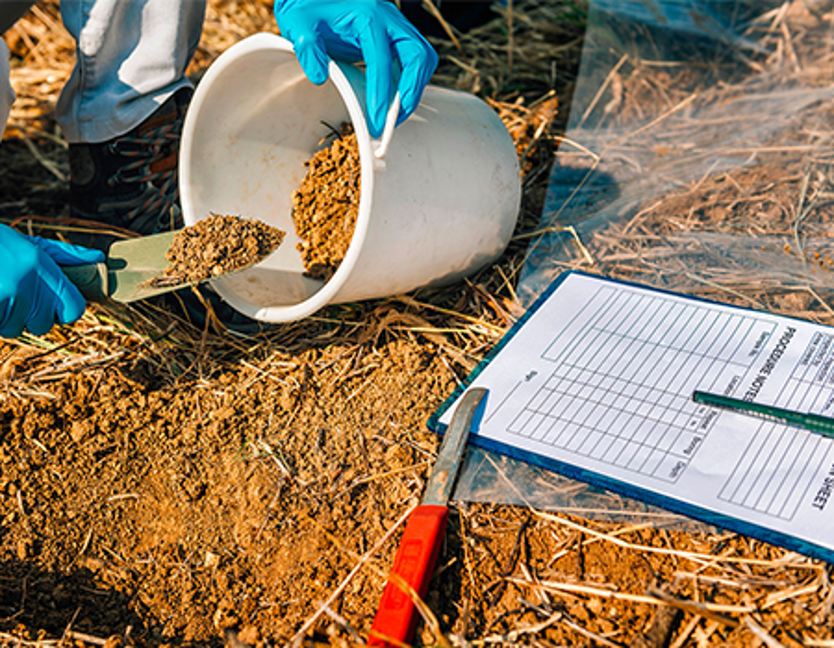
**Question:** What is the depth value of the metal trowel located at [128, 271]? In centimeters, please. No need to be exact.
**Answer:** 77

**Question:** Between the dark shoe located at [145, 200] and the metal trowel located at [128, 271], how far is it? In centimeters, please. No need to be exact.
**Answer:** 17

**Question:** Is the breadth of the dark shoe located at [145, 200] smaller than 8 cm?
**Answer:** No

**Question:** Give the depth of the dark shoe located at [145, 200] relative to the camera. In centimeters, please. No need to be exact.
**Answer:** 92

